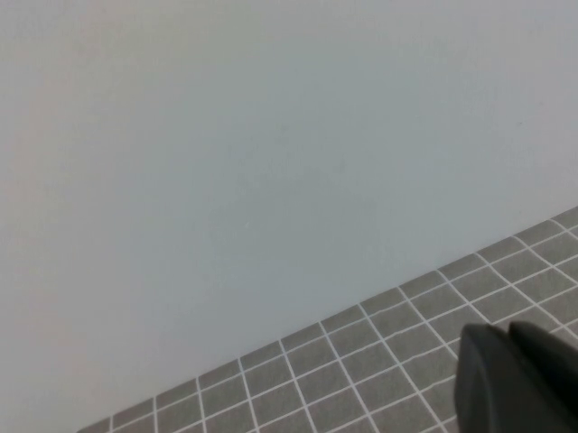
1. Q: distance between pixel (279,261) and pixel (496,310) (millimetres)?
195
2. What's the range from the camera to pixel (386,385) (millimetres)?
440
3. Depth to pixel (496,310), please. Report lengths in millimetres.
481
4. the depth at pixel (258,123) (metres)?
0.413
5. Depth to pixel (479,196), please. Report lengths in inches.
20.5
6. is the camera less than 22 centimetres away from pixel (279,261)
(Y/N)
N.
